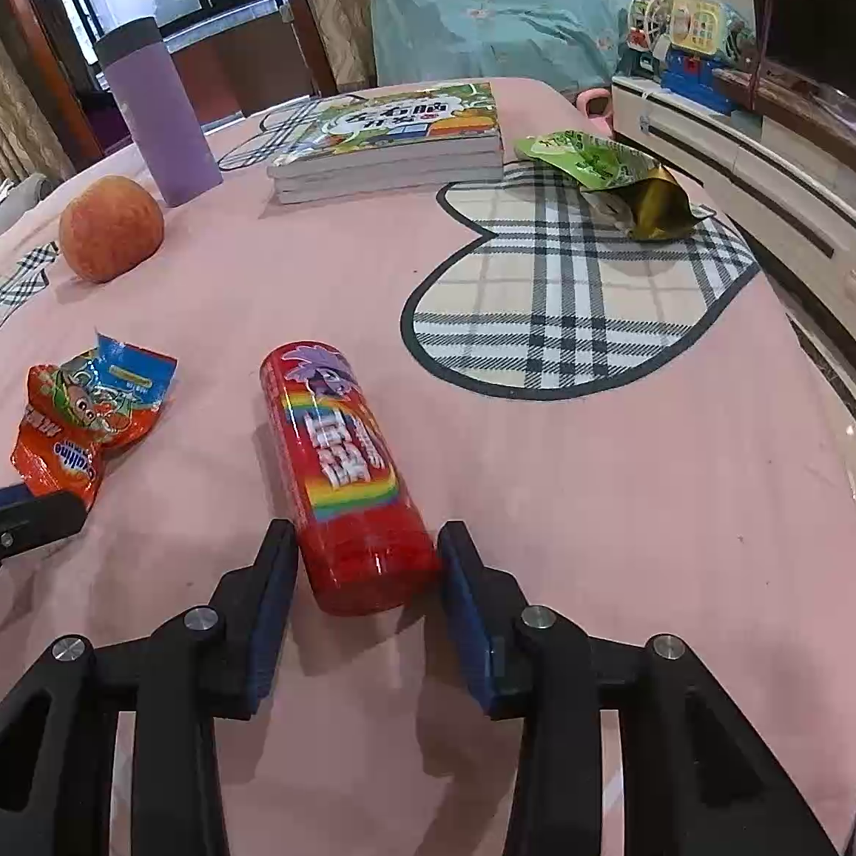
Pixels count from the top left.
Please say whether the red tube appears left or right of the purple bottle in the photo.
Right
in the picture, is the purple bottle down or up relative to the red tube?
Up
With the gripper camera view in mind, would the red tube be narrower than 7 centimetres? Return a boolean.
True
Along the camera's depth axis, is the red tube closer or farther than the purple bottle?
Closer
